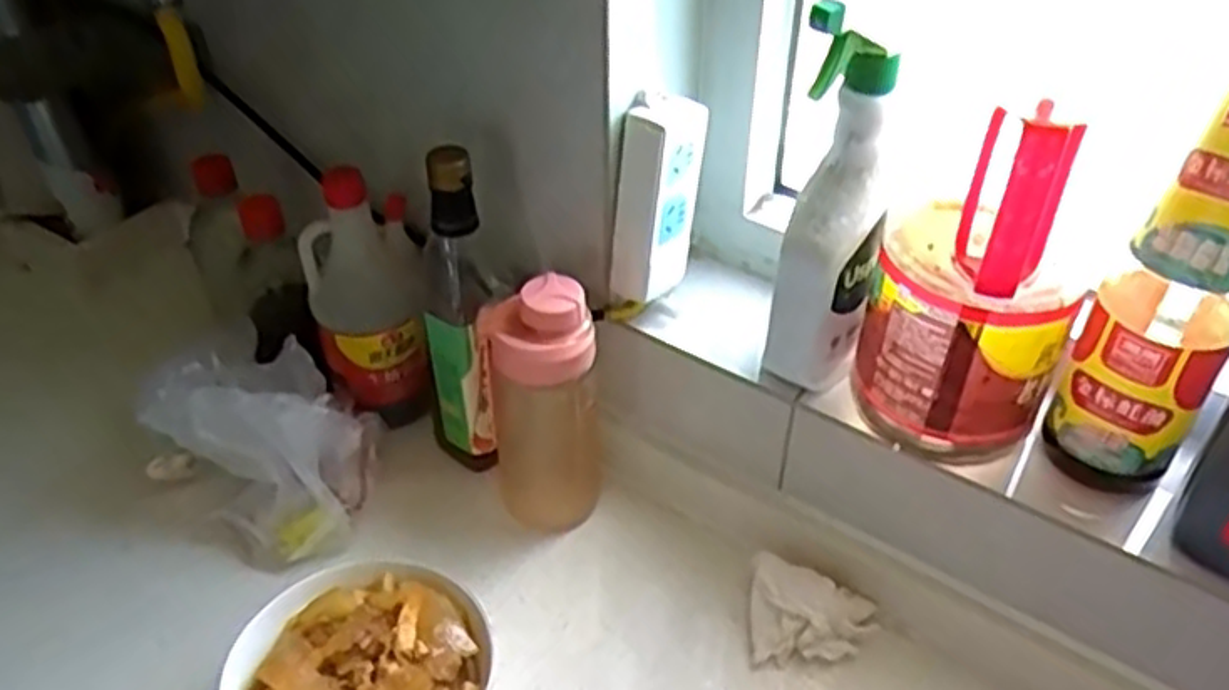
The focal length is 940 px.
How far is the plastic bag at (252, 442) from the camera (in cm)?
67.7
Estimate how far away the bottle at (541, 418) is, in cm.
65.9
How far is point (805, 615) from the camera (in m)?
0.600
